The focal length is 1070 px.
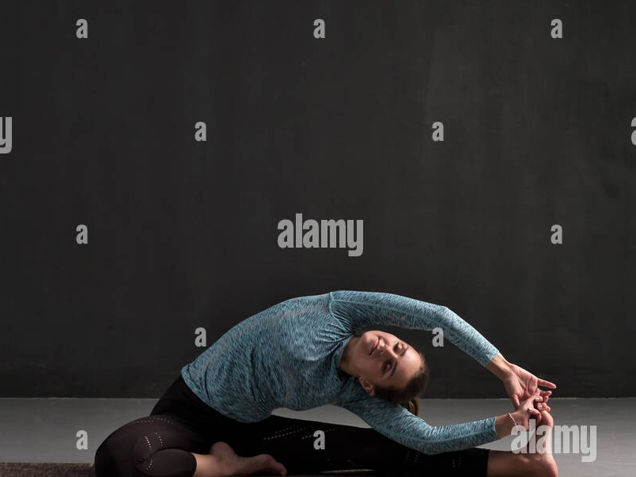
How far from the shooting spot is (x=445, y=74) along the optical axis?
5276 millimetres

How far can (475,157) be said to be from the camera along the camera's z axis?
528cm

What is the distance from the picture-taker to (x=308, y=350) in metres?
3.07

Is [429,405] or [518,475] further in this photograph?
[429,405]

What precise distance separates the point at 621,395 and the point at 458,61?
5.97ft

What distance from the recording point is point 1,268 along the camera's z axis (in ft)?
17.1

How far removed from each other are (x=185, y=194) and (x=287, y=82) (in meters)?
0.74

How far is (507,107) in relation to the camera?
5278 mm

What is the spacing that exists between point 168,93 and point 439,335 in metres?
1.77

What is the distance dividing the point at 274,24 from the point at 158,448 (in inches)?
107

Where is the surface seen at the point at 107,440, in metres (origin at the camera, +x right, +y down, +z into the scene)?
(-0.62, 0.59, 3.14)

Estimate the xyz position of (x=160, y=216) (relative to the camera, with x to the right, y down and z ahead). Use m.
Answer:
(-0.77, -0.11, 5.25)

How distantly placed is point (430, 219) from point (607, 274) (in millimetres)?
911

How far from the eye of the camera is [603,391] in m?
5.23

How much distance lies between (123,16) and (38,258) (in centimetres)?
125

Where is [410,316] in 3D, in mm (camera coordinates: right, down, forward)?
(265, 223, 3076)

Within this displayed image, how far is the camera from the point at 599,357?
5.24m

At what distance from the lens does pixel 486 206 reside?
208 inches

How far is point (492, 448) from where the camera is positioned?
3760 mm

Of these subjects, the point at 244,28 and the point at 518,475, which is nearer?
the point at 518,475
